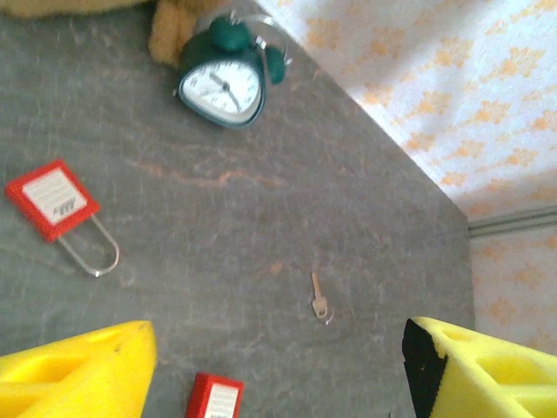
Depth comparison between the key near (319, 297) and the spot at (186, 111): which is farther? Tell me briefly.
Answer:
The farther one is the key near (319, 297).
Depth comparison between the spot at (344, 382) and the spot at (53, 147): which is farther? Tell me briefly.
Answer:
The farther one is the spot at (344, 382).
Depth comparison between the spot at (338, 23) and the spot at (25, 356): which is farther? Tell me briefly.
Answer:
The farther one is the spot at (338, 23).
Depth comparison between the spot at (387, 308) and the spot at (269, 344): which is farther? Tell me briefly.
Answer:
The farther one is the spot at (387, 308).
